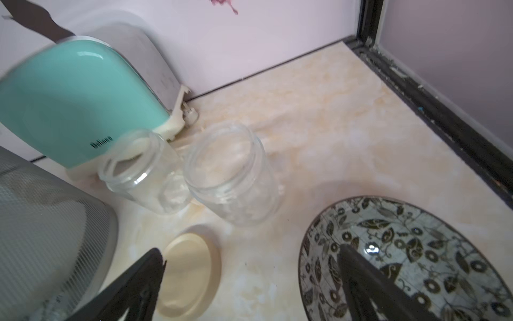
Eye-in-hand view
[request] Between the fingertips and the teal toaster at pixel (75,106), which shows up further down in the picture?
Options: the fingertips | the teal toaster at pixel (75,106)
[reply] the fingertips
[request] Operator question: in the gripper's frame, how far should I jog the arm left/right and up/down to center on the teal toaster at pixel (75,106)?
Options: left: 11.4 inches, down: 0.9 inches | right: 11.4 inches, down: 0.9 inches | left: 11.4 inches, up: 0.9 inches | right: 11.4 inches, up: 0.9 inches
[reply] left: 11.4 inches, up: 0.9 inches
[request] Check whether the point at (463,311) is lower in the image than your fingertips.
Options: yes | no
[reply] yes
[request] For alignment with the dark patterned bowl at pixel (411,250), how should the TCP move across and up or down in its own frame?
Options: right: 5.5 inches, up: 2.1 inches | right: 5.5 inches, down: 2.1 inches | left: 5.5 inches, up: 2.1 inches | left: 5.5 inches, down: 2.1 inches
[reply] right: 5.5 inches, down: 2.1 inches
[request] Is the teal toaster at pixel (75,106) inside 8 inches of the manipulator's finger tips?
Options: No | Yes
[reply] No
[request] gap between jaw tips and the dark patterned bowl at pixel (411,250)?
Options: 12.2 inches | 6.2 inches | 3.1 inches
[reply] 6.2 inches
